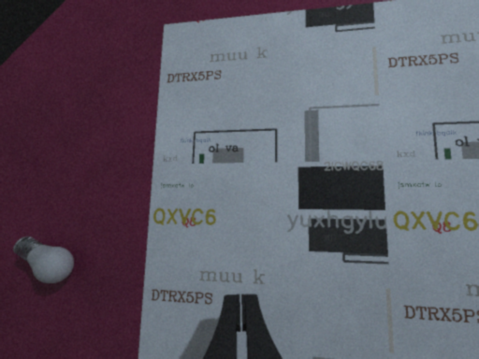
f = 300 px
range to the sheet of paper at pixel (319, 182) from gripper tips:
3 inches
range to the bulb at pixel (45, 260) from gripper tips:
4 inches
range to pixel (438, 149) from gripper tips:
5 inches
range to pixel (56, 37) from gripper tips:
9 inches
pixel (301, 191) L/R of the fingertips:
Right
